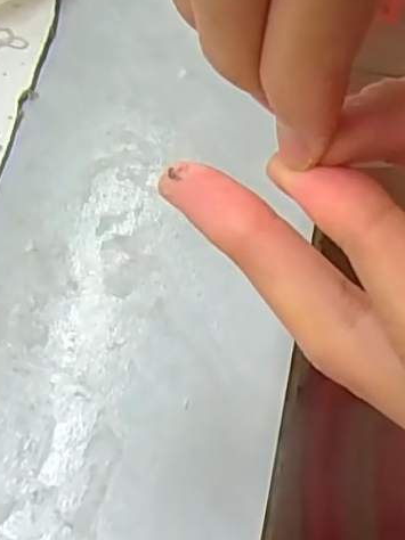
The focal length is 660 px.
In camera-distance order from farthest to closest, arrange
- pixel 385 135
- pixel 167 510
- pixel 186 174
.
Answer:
pixel 167 510
pixel 186 174
pixel 385 135

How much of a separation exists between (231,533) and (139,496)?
0.03 meters

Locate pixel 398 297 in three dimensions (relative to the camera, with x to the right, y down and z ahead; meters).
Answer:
(0.033, 0.005, 0.110)

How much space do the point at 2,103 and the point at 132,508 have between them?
0.14 m

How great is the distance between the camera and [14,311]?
0.702 ft

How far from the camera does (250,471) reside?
0.20 m

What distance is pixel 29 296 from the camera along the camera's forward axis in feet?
0.71

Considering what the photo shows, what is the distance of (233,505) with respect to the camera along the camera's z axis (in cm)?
19.3

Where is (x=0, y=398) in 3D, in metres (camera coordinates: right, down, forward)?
(-0.061, 0.038, 0.206)

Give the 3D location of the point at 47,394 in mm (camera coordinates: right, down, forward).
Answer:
(-47, 37, 205)

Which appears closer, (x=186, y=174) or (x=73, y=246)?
(x=186, y=174)

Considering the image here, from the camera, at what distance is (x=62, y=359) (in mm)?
208

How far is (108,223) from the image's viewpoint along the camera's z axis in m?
0.22

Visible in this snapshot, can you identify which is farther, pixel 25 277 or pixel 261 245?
pixel 25 277

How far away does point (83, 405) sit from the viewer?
0.20 m

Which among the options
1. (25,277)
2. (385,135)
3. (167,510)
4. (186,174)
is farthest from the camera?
(25,277)

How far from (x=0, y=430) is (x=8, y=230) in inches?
2.51

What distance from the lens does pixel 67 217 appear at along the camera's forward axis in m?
0.22

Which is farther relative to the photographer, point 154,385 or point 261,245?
point 154,385

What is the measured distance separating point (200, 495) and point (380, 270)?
10.9 cm

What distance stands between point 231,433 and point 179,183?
9.3cm

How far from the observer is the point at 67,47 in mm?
247

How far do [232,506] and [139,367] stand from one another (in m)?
0.05
